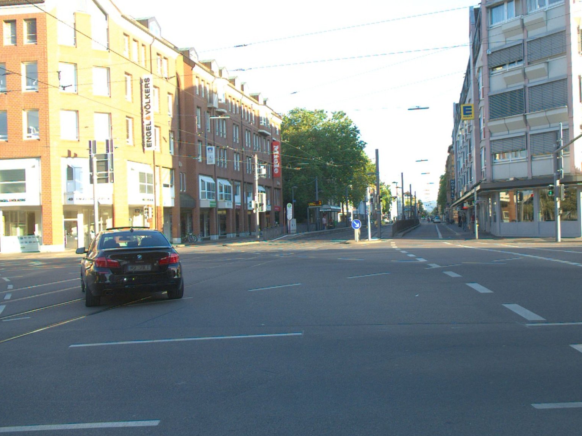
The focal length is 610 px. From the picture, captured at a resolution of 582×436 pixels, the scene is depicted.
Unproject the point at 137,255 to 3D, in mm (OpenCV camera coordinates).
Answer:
(-2785, 653, 11276)

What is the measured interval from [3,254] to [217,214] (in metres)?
25.3

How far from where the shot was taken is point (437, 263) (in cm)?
1963

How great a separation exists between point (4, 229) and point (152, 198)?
10961 millimetres

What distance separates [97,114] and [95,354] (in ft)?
136

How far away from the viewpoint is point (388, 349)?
7.28 metres

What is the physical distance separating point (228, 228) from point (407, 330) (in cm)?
6355

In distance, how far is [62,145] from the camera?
4484cm

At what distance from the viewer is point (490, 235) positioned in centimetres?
4599

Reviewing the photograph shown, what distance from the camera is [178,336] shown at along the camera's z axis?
880 centimetres

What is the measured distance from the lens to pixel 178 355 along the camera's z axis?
7.56m

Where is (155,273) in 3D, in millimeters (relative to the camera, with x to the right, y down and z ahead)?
(-2506, 985, 11484)

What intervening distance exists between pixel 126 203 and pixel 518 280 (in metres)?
38.5

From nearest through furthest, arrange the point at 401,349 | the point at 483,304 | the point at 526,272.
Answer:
1. the point at 401,349
2. the point at 483,304
3. the point at 526,272

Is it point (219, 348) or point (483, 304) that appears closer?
point (219, 348)

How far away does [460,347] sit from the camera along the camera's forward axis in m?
7.29

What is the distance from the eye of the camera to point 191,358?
7.34m

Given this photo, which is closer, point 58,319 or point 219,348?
point 219,348

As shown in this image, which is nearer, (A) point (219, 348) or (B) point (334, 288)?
(A) point (219, 348)

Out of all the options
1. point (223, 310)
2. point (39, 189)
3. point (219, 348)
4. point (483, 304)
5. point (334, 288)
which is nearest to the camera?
point (219, 348)

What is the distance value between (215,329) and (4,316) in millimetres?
4894

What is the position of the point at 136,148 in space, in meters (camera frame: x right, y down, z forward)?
(-12.22, -5.28, 49.28)

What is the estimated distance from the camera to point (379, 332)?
27.3 feet
